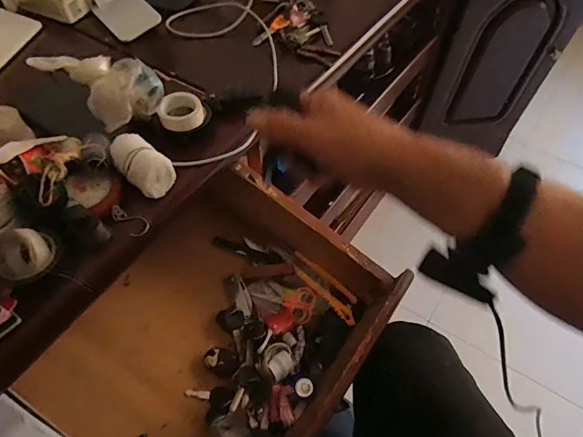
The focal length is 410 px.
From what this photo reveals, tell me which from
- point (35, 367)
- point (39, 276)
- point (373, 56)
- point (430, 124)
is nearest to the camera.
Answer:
point (39, 276)

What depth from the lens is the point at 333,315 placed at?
0.579 meters

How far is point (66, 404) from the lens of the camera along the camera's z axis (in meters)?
0.480

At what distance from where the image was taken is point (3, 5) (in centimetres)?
63.8

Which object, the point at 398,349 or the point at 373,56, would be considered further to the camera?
the point at 373,56

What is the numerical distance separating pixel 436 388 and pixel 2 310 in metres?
0.481

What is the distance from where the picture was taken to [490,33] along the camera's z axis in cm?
106.1

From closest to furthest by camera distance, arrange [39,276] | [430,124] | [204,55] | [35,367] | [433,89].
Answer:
[39,276], [35,367], [204,55], [433,89], [430,124]

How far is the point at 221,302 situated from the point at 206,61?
45.9 cm

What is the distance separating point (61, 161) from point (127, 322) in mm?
224

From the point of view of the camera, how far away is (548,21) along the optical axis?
101.4 centimetres

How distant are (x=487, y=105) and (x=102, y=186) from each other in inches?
44.81

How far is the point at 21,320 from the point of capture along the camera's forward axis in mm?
363

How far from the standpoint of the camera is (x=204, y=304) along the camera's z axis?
0.564 m

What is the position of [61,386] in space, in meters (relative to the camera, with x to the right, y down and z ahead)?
(-0.270, 0.200, 0.487)

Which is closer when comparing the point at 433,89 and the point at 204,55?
the point at 204,55

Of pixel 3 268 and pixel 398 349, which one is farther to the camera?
pixel 398 349

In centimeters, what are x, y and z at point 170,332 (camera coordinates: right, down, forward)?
(-15.7, 15.2, 53.7)

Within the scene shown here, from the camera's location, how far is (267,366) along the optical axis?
49.6cm

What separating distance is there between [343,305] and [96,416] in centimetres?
33.7

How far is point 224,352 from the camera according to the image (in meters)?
0.529

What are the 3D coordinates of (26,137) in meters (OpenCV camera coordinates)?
(-0.275, -0.081, 0.462)

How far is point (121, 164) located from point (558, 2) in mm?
1053
